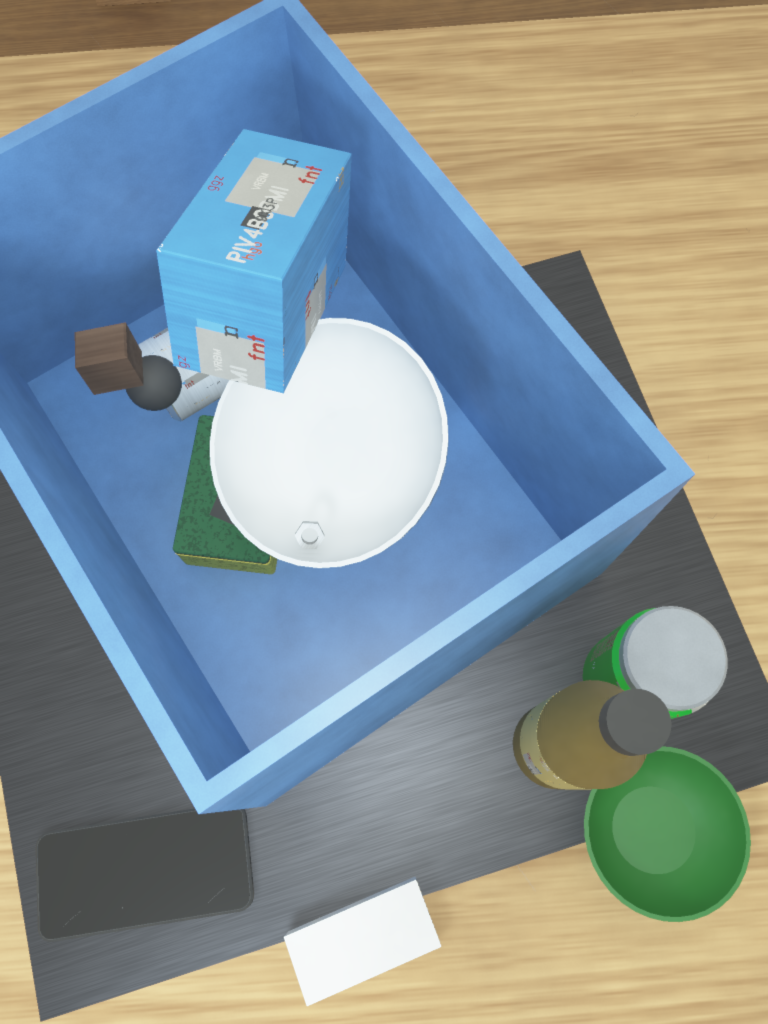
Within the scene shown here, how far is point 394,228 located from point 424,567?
0.810 ft

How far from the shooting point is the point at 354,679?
25.30 inches

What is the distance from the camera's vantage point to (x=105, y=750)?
633 millimetres

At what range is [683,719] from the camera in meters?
0.63

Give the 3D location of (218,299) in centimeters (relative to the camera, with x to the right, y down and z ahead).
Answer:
(-8.7, -11.1, 46.0)

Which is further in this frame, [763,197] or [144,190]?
[763,197]

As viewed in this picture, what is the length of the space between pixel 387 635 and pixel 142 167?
0.37 meters

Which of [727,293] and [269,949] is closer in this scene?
[269,949]

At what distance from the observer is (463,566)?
66.7cm

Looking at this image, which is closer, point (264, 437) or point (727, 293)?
point (264, 437)

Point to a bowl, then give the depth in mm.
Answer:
[669,837], 606 mm

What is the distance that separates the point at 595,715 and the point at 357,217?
1.355ft

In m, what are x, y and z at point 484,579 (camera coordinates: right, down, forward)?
(0.076, 0.051, 0.664)

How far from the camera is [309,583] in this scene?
665mm

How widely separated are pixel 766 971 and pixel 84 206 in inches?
27.11

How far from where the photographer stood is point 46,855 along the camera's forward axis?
604mm

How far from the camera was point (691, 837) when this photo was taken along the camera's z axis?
606 mm

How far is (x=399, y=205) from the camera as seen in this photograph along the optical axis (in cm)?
57.5
